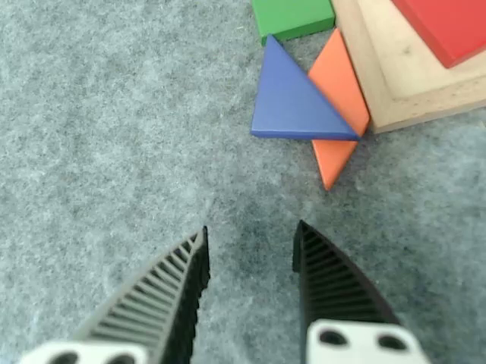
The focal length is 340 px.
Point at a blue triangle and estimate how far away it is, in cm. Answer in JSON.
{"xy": [292, 110], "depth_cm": 14.7}
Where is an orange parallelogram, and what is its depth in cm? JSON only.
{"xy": [331, 72], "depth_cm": 15.2}
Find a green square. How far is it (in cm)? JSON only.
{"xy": [287, 19], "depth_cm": 16.3}
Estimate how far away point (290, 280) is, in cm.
14.5
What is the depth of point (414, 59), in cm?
14.3
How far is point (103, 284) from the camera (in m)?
0.157
